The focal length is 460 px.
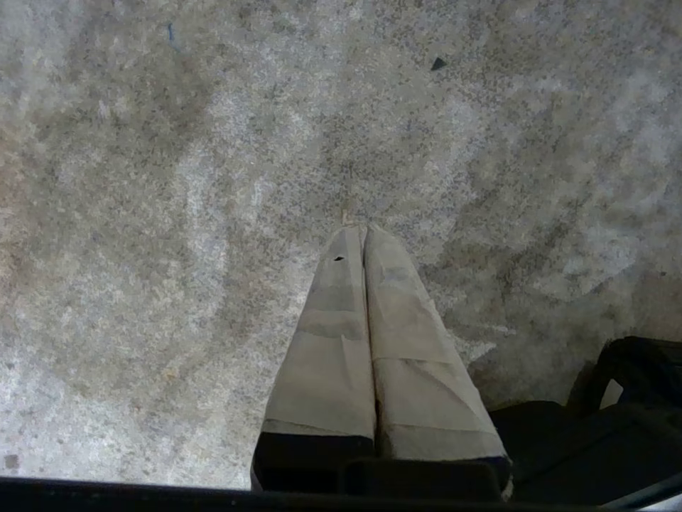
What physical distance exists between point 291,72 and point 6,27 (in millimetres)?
268

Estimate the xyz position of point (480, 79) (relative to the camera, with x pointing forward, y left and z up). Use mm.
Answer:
(436, -129, 164)

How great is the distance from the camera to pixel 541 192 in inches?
18.35

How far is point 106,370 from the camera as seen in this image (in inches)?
19.95

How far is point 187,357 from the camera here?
50.4cm

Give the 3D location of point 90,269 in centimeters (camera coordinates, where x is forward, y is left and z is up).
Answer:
(47.5, 26.8, -1.4)

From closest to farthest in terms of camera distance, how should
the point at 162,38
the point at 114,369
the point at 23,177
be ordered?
the point at 162,38 → the point at 23,177 → the point at 114,369

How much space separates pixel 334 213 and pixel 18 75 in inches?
13.02

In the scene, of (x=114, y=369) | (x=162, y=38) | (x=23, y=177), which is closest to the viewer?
(x=162, y=38)

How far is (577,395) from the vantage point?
0.527 metres

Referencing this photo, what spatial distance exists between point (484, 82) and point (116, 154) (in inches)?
14.21

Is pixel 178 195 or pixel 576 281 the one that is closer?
pixel 178 195

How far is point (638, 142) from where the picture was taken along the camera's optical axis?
0.455 m

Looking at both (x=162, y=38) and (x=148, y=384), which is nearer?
(x=162, y=38)

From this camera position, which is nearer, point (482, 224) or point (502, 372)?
point (482, 224)

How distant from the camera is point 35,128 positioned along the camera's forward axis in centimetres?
43.7

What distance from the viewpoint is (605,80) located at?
43.9 centimetres

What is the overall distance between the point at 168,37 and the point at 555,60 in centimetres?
35.7

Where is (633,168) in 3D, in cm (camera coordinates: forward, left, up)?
(46.2, -28.3, 8.5)

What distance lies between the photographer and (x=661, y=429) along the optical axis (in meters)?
0.305

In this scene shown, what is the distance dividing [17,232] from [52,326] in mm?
109

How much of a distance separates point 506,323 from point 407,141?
8.72 inches

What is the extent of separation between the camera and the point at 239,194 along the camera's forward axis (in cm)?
45.9
